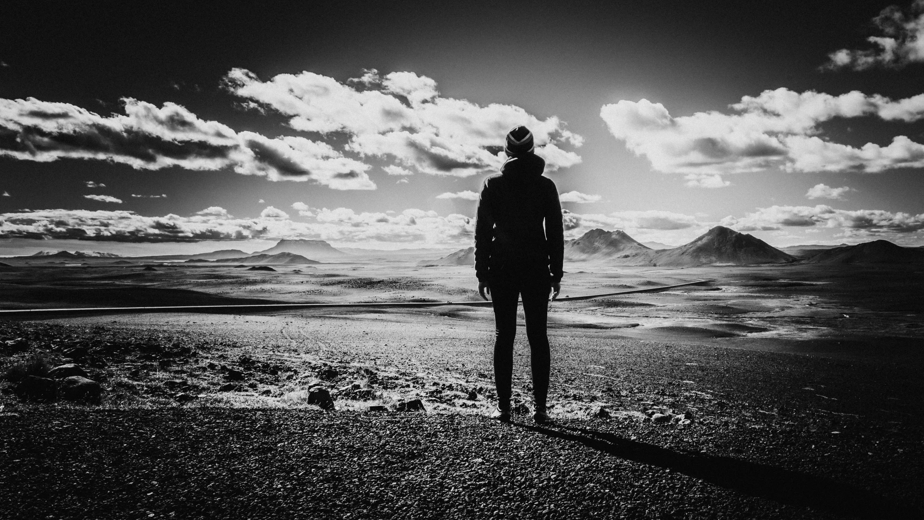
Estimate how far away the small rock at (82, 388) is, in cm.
353.7
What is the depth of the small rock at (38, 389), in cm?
350.8
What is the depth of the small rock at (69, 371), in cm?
395.1
